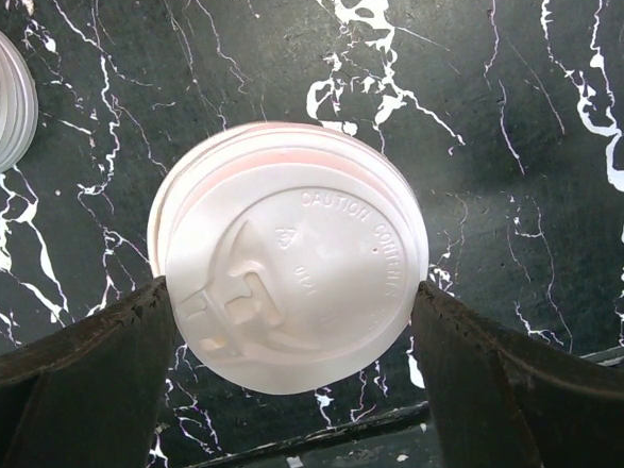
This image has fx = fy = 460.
[INFO] closer to viewer pixel (269,220) vs pixel (48,458): Pixel (48,458)
[INFO] pixel (283,99) camera distance: 25.2 centimeters
[INFO] camera depth of pixel (605,5): 23.8 centimeters
[INFO] pixel (74,188) to pixel (605,5) dist: 30.6 centimeters
[INFO] pixel (485,334) depth: 9.8 centimeters
[INFO] pixel (289,144) distance from viewpoint: 12.9 centimeters
[INFO] pixel (74,188) camera range: 26.6 centimeters
[INFO] pixel (283,99) to pixel (485,334) dist: 18.9 centimeters
